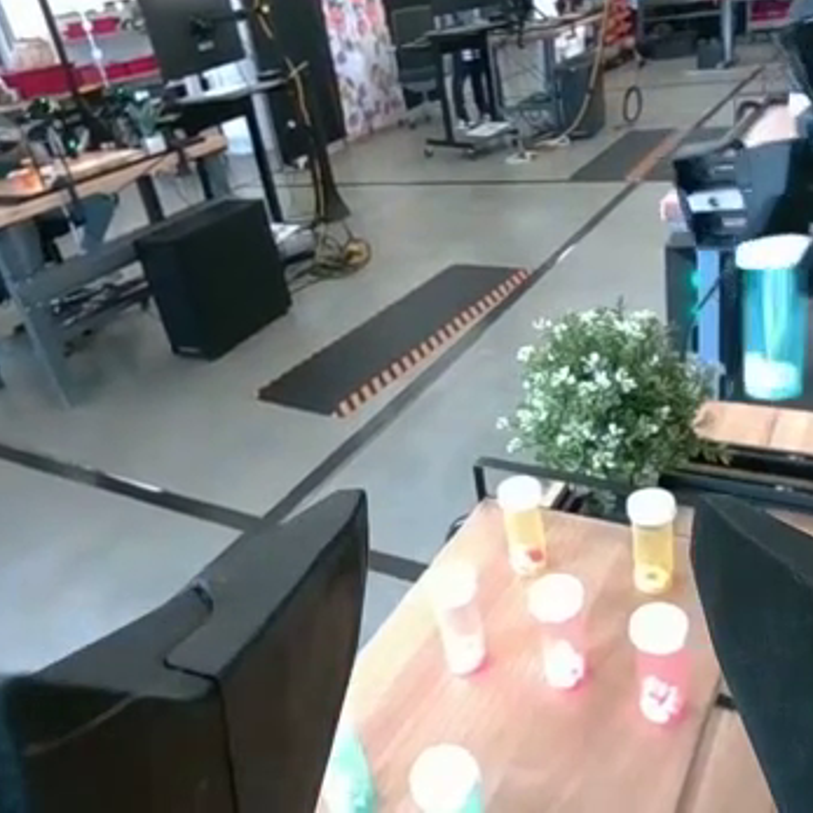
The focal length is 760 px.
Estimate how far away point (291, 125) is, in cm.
467.1
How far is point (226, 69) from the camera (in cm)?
412.4
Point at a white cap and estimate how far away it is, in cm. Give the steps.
Location: (661, 622)
Edge pixels: (629, 629), (687, 629)
Span in pixels = 687 - 629 = 58 px
True span ≈ 2.8 cm
Distance from the camera = focal length × true span / span in pixels = 760 × 2.8 / 58 = 36.7 cm
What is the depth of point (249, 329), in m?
3.502
